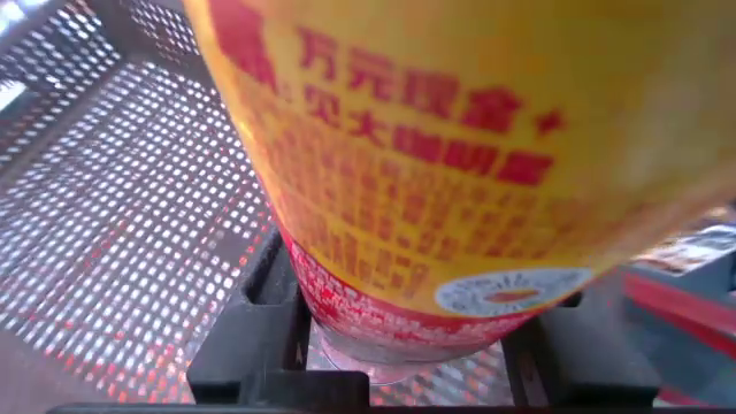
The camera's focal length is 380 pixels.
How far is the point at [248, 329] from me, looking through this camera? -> 75 mm
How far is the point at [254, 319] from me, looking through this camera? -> 77 mm
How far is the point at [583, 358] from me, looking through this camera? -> 70 mm
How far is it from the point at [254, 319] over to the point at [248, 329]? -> 3 mm
